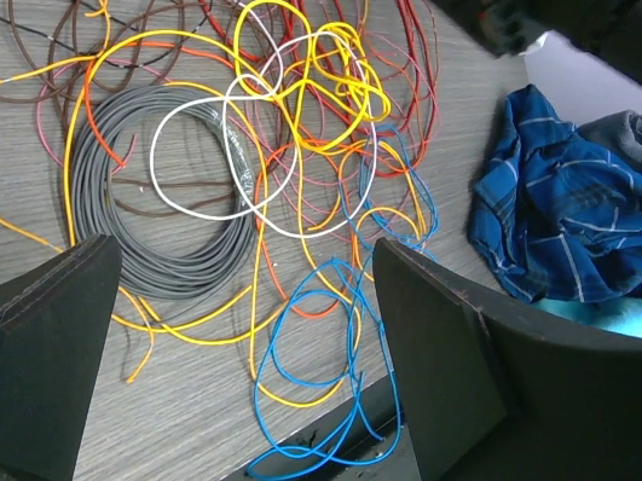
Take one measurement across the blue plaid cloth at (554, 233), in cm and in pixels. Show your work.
True span ≈ 21.0 cm
Opposite edges: (554, 112), (554, 299)
Span in pixels = 299 − 112 = 187 px
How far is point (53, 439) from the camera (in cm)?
10.0
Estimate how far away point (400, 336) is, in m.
0.122
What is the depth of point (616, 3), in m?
0.253
